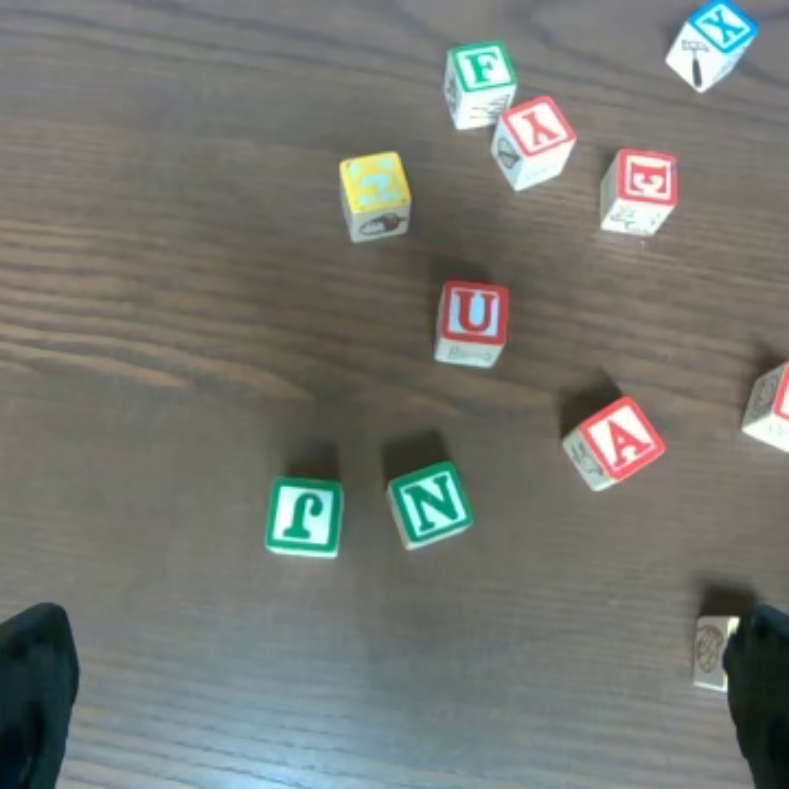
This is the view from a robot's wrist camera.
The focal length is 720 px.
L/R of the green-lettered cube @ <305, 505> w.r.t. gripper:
left
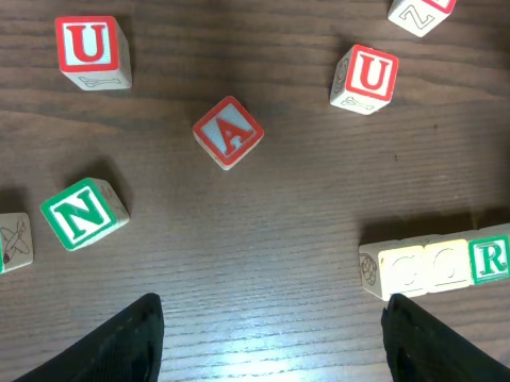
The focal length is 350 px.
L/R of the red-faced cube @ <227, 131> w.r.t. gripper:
left
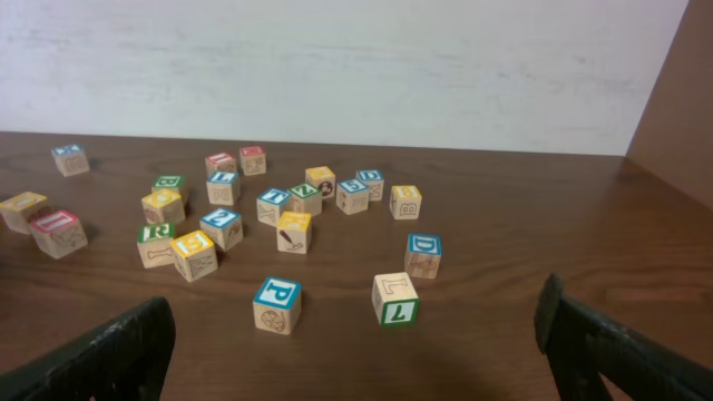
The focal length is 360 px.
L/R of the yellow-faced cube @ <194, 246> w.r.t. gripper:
left
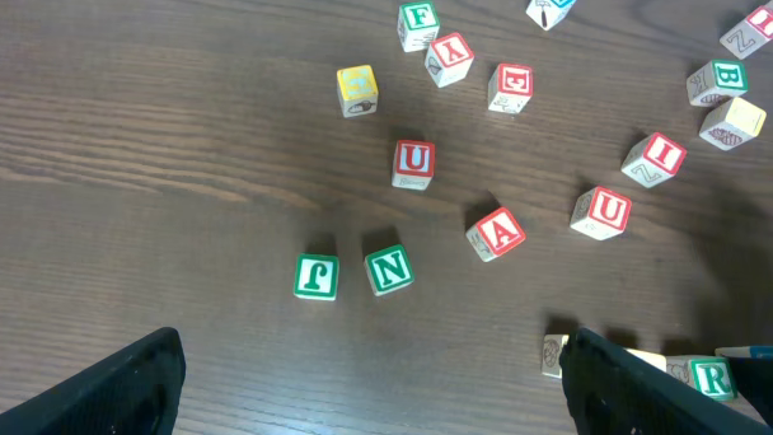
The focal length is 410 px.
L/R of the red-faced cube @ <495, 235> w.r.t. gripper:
right
